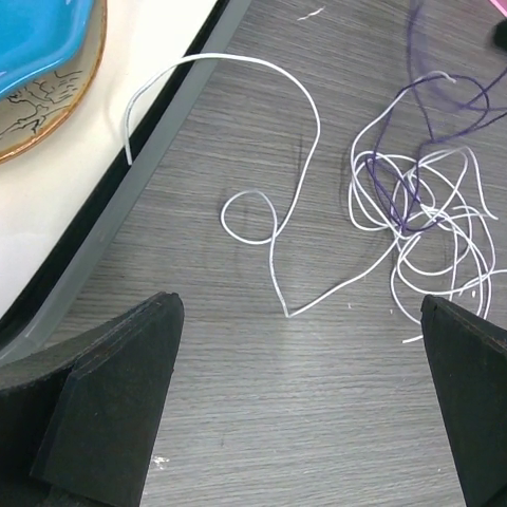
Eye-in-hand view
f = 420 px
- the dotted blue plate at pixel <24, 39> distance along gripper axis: 83 mm.
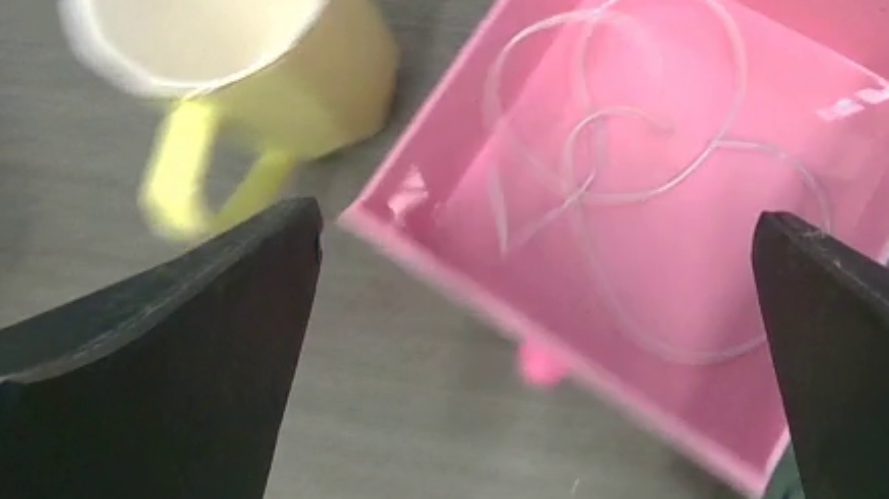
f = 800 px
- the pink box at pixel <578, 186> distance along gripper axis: 104 mm.
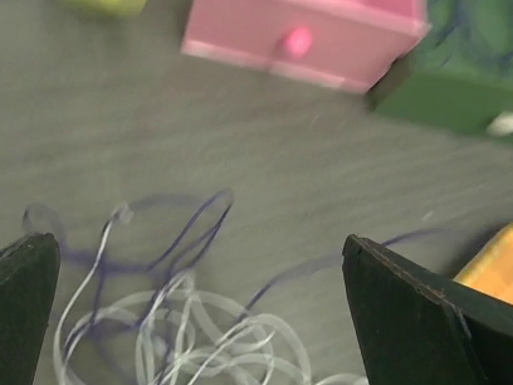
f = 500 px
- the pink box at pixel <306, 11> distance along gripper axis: 203 mm.
